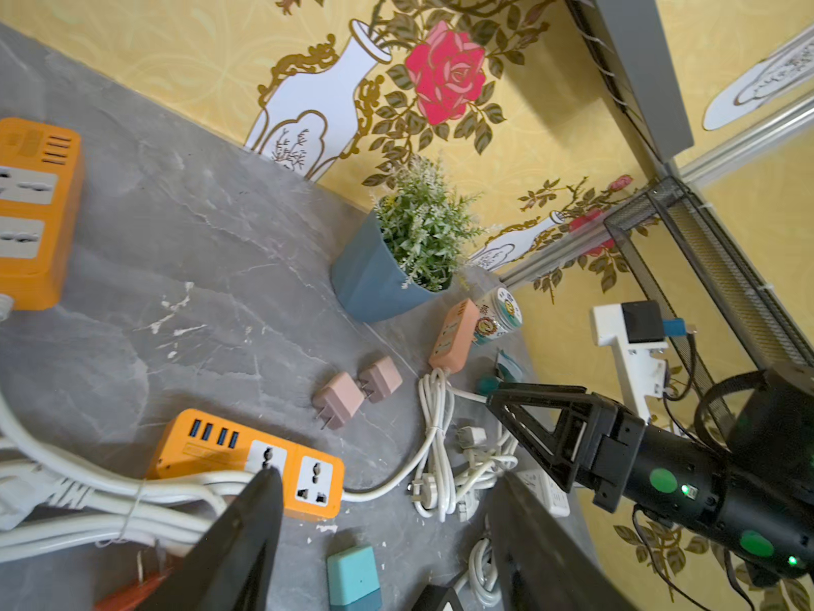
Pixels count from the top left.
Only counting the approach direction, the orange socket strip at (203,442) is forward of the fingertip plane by 5 in.
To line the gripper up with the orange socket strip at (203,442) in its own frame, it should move 5 in left and 5 in down.
